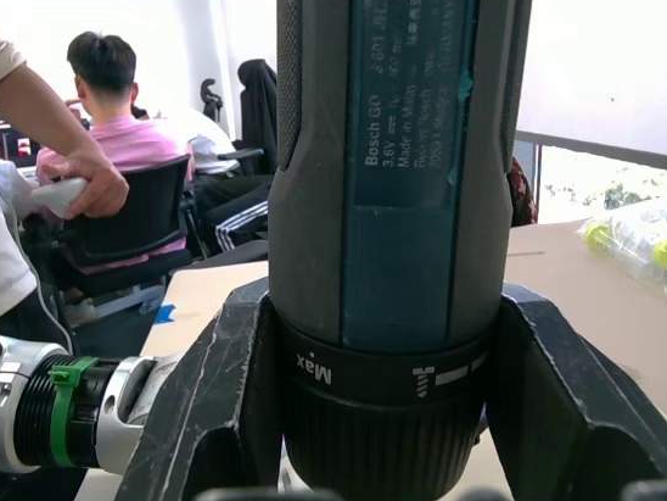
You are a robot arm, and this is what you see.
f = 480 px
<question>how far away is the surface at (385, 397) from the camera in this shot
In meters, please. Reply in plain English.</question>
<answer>The distance between the lens and the surface at (385, 397) is 0.071 meters.</answer>
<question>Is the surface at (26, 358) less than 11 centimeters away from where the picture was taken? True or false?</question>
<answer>False.</answer>
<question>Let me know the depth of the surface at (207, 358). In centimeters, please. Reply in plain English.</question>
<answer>Seen from the camera, the surface at (207, 358) lies at a depth of 6.6 centimeters.</answer>
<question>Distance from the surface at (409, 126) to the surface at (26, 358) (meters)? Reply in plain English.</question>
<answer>The distance separating the surface at (26, 358) and the surface at (409, 126) is roughly 0.286 meters.</answer>
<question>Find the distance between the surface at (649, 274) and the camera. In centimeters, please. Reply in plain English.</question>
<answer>Seen from the camera, the surface at (649, 274) lies at a depth of 47.7 centimeters.</answer>
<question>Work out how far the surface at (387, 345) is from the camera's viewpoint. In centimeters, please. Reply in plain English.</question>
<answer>The surface at (387, 345) lies at roughly 6.8 centimeters from the camera.</answer>
